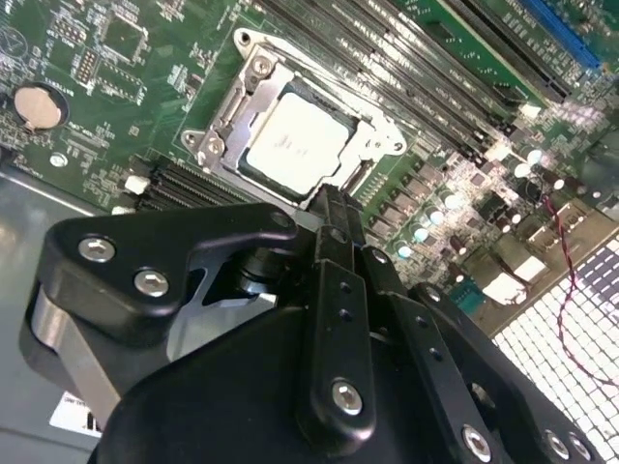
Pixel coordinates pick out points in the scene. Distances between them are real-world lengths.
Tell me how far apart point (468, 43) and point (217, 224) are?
0.440ft

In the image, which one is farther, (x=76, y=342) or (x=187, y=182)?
(x=187, y=182)

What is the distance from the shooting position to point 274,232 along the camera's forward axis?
104 mm

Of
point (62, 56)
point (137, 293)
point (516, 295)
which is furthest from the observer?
point (516, 295)

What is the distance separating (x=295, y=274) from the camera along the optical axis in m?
0.112

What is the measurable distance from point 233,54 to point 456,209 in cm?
15.2

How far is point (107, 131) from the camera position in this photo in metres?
0.192

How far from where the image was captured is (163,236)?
81mm

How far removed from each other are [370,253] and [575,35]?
0.147 meters

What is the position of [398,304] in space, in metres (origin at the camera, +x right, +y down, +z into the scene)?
(0.023, 0.019, 0.097)

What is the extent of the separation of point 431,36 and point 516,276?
0.144 metres

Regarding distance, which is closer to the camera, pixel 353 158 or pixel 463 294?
pixel 353 158

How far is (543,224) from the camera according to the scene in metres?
0.223

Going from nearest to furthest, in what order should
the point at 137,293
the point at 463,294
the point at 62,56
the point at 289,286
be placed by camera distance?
1. the point at 137,293
2. the point at 289,286
3. the point at 62,56
4. the point at 463,294

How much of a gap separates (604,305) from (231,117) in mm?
209

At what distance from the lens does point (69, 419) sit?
130mm

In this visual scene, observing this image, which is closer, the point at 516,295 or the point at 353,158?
the point at 353,158

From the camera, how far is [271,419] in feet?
0.199

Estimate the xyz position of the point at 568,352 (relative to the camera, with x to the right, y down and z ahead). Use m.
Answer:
(0.135, 0.063, 0.196)

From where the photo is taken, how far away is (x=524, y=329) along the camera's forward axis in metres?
0.223

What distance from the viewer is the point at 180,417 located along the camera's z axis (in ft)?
0.179

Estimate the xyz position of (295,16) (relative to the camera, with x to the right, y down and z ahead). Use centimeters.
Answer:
(-0.5, -9.5, 17.0)

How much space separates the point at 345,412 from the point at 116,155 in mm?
187
